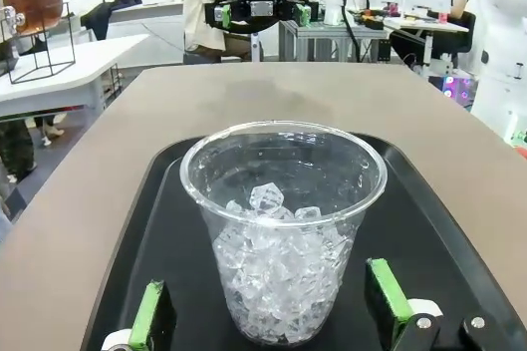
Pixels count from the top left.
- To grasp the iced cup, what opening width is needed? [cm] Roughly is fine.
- Somewhere near 8 cm.
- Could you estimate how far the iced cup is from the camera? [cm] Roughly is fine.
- Roughly 13 cm from the viewpoint.
